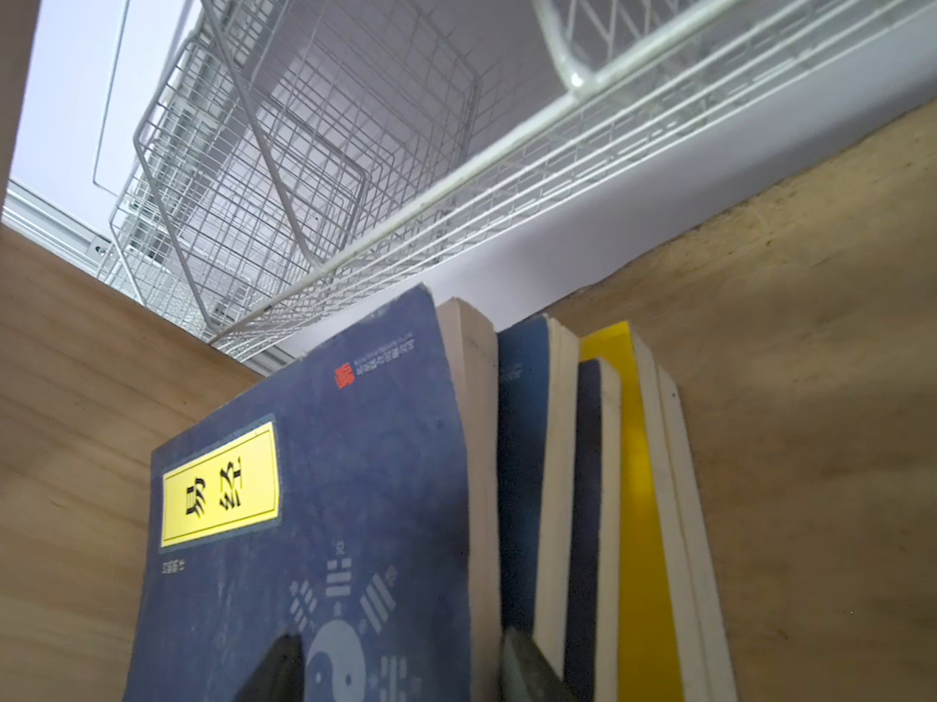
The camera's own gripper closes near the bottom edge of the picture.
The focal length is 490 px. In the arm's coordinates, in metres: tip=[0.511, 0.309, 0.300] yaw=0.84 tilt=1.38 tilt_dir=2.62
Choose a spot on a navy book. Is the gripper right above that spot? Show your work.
Navy book: at (313, 492)
Going straight down, the gripper lands at: (406, 665)
Offset right in the picture ≈ -0.020 m
Offset up in the picture ≈ 0.041 m
Picture right, in the arm's axes = (cos(yaw), sin(yaw)) = (cos(0.84), sin(0.84)) = (0.667, 0.745)
Picture up, in the arm's axes = (-sin(yaw), cos(yaw)) = (-0.745, 0.667)
Move = offset right × picture right + offset up × picture up = -0.020 × (0.667, 0.745) + 0.041 × (-0.745, 0.667) = (-0.044, 0.012) m
New position = tip + move = (0.511, 0.309) + (-0.044, 0.012) = (0.467, 0.321) m
Length of the move = √((-0.044)² + 0.012²) = 0.046 m
Lined up (within 0.02 m)? 0.046 ≥ 0.02, so no
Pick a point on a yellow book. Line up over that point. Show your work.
Yellow book: at (641, 567)
Going straight down, the gripper lands at: (406, 665)
Offset right in the picture ≈ 0.036 m
Offset up in the picture ≈ 0.018 m
Picture right, in the arm's axes = (cos(yaw), sin(yaw)) = (cos(0.84), sin(0.84)) = (0.667, 0.745)
Picture up, in the arm's axes = (-sin(yaw), cos(yaw)) = (-0.745, 0.667)
Move = offset right × picture right + offset up × picture up = 0.036 × (0.667, 0.745) + 0.018 × (-0.745, 0.667) = (0.011, 0.039) m
New position = tip + move = (0.511, 0.309) + (0.011, 0.039) = (0.522, 0.348) m
Length of the move = √(0.011² + 0.039²) = 0.041 m
Lined up before the move (within 0.02 m)? 0.041 ≥ 0.02, so no
